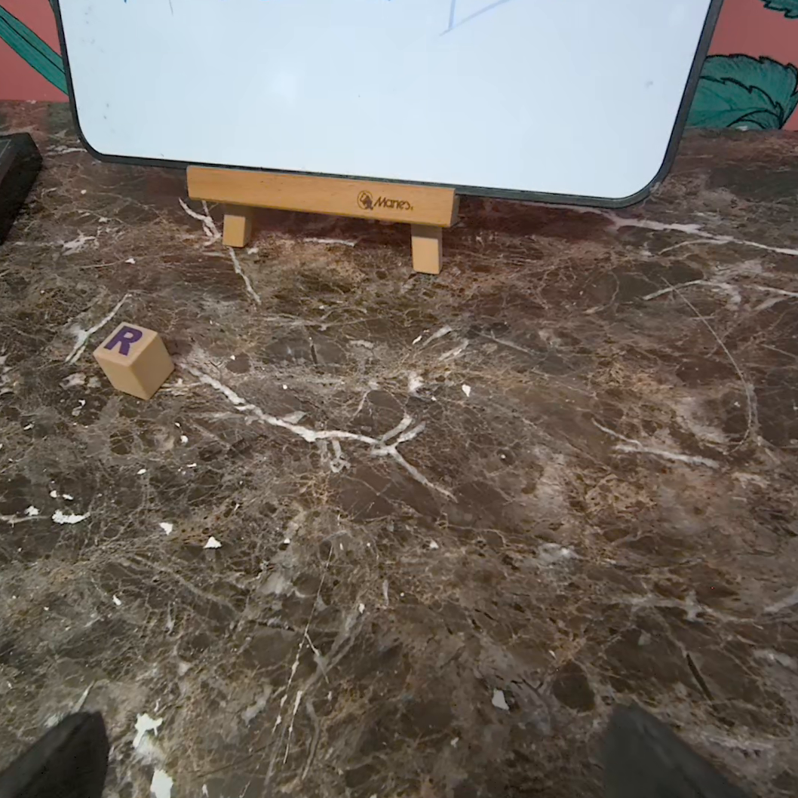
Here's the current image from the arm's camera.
Were the wrist camera rolled upside down about its lens axis, would the letter block located at (135, 361) show up to the left or right of the wooden easel located at (411, 204)? Right
If a cursor that belongs on the wooden easel located at (411, 204) sat on the letter block located at (135, 361) instead, which way would it be off, left or right? Left
If the picture loses rows of pixels from its bottom, does the letter block located at (135, 361) outlast the wooden easel located at (411, 204)? No
